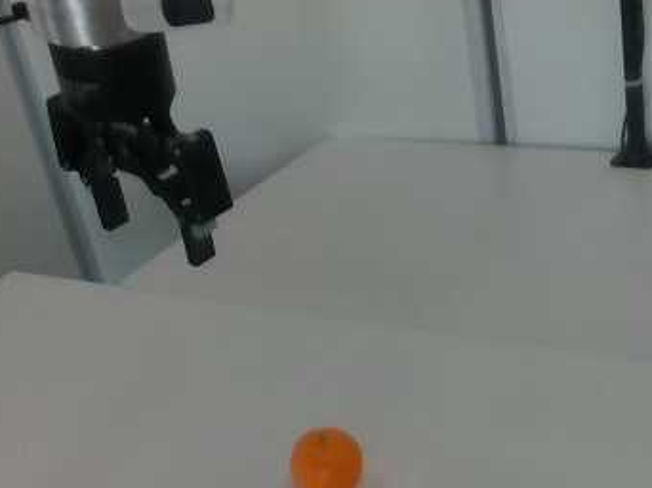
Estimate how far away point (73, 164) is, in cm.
85.9
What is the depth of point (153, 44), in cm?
76.0
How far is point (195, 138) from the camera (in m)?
0.78
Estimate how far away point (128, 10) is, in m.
0.72
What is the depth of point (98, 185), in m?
0.86
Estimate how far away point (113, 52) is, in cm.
76.0
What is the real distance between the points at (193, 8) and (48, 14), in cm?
8.8
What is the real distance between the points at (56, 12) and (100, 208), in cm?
18.6
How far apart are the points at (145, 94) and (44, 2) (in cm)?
8.3
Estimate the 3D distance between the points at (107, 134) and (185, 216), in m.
0.08
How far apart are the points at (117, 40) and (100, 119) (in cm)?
5.4
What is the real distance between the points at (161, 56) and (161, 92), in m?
0.02
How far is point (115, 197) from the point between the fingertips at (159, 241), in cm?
5.0
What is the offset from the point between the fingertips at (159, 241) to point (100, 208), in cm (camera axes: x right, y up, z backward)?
-4.5, 2.5, -0.1
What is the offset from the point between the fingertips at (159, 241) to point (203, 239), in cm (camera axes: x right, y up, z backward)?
4.3, -0.4, 4.2
